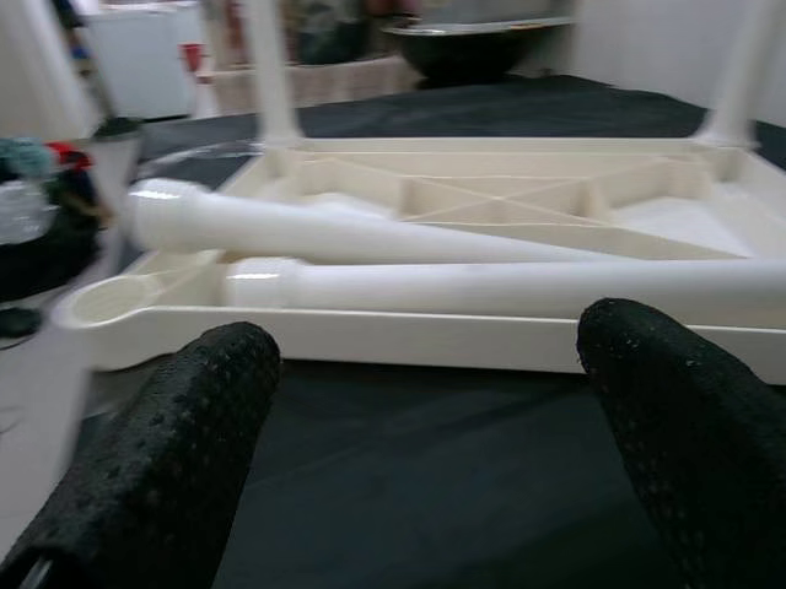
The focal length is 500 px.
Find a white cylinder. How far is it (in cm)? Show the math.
Pixel: (176, 215)
Edge pixels: (130, 210), (551, 261)
Span in pixels = sqrt((551 - 130)^2 + (261 - 210)^2) = 424 px
True span ≈ 25.8 cm
Distance from the camera = focal length * true span / span in pixels = 500 * 25.8 / 424 = 30.4 cm
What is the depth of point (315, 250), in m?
0.311
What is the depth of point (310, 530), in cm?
19.7
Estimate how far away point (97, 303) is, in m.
0.296
